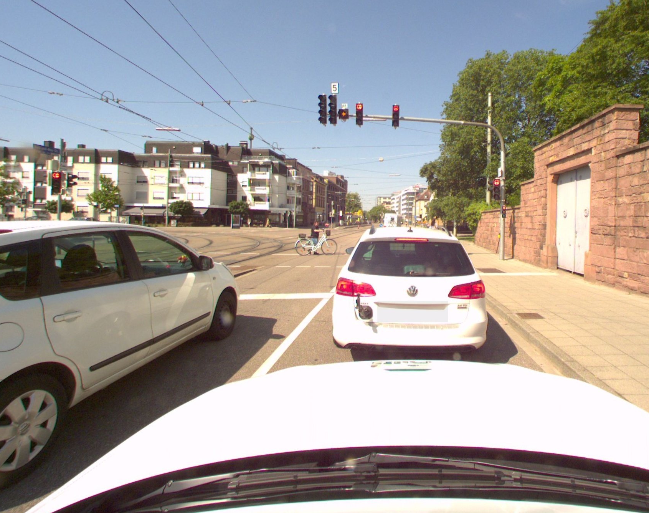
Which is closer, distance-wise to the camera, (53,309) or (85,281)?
(53,309)

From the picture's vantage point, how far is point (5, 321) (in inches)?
104

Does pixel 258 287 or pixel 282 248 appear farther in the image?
pixel 282 248

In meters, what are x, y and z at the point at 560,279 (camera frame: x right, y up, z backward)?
(5.78, -0.60, -8.30)

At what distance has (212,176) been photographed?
69.9 meters

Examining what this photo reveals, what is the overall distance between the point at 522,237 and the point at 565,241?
125 inches

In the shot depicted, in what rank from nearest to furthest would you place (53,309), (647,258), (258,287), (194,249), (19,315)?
1. (19,315)
2. (53,309)
3. (194,249)
4. (647,258)
5. (258,287)

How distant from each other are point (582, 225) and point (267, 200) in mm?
66078

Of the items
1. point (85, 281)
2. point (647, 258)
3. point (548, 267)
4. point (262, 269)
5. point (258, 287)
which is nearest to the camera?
point (85, 281)

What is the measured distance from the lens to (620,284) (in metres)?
6.77

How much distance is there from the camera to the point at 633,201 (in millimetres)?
6173

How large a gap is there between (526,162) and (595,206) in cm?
1145

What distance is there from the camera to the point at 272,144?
20.3m

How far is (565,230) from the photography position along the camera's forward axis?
9.67m

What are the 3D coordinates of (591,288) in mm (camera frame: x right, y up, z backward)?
(5608, -700, -6999)

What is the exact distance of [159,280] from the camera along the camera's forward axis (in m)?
3.99

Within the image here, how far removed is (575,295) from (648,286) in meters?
1.27

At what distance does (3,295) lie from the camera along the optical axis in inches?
106

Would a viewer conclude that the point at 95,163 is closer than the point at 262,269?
No

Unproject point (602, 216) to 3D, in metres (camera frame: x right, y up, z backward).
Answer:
(6.18, 0.84, -7.22)

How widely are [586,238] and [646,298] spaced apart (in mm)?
3147

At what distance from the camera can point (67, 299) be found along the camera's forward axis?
9.95 ft

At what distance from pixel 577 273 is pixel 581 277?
2.30ft
